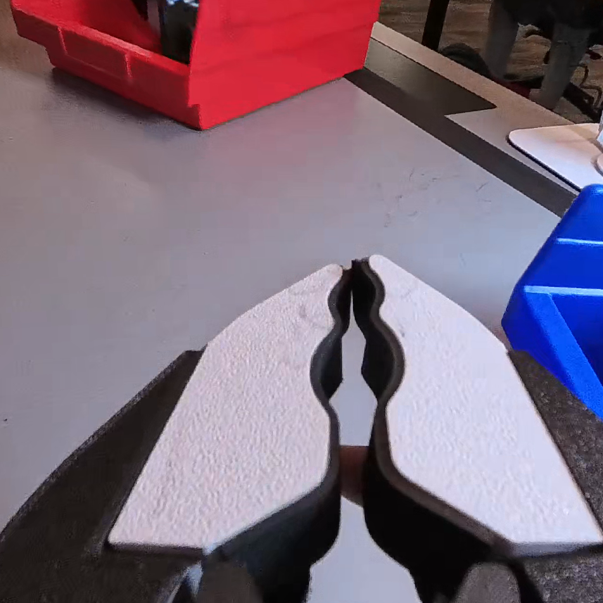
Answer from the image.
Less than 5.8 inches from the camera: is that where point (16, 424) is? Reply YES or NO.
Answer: NO.
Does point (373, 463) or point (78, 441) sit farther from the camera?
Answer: Point (78, 441).
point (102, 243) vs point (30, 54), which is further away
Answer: Point (30, 54).
